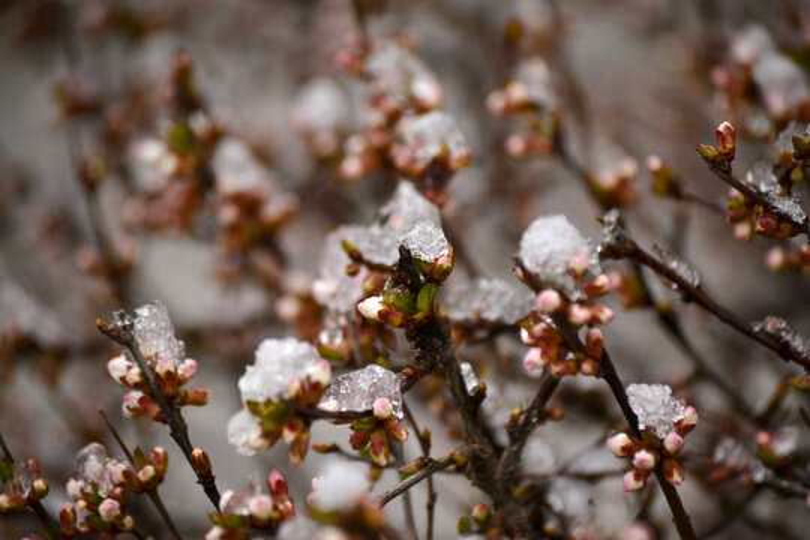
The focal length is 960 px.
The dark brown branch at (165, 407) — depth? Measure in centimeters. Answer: 19.7 cm
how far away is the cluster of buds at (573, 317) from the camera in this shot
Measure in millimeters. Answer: 180 mm
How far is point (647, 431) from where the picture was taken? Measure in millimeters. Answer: 191 mm
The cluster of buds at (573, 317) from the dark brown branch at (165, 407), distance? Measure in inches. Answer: 3.3 in
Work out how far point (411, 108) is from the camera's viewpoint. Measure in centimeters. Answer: 26.9 cm
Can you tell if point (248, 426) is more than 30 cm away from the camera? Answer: no
